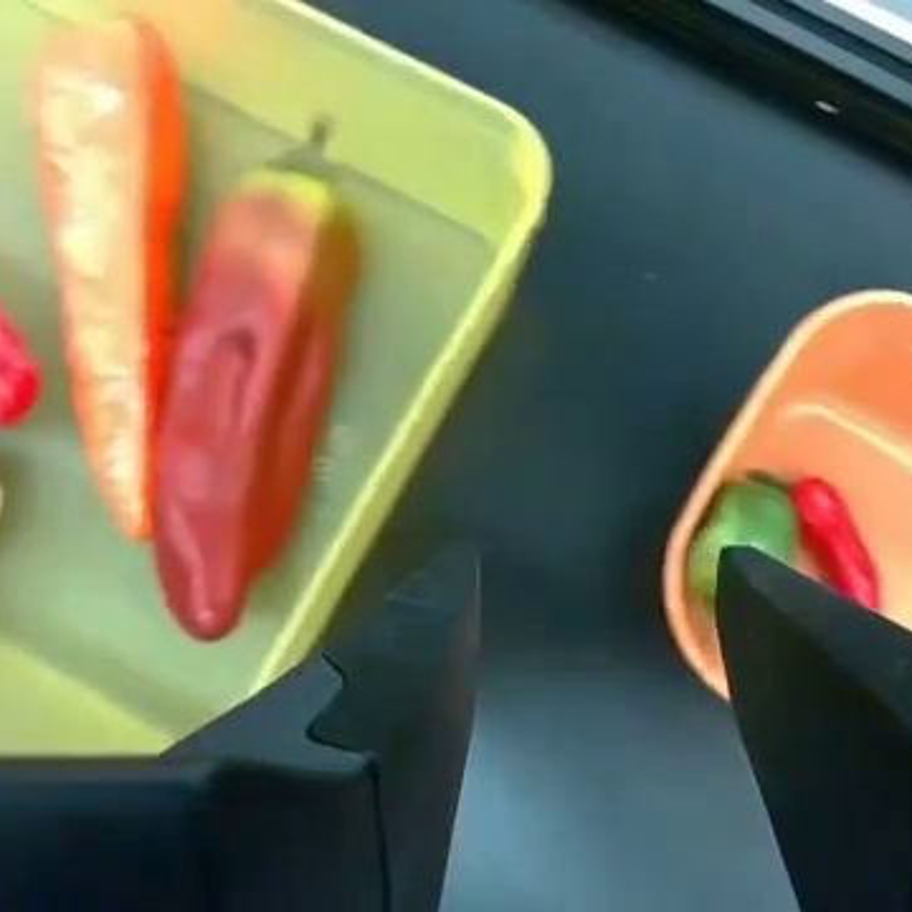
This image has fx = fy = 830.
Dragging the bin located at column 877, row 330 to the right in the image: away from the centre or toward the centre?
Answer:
away from the centre
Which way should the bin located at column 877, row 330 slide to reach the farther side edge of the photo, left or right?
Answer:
left
